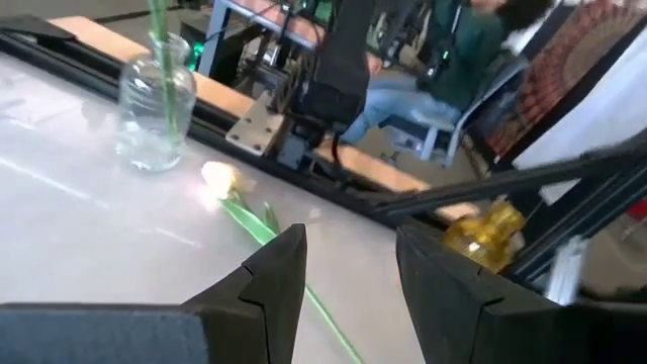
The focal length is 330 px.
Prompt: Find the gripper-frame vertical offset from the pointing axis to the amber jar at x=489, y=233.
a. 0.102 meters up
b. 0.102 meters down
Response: b. 0.102 meters down

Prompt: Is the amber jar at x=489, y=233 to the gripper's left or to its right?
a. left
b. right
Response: b. right

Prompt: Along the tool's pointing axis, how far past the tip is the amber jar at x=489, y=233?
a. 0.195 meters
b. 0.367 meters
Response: a. 0.195 meters

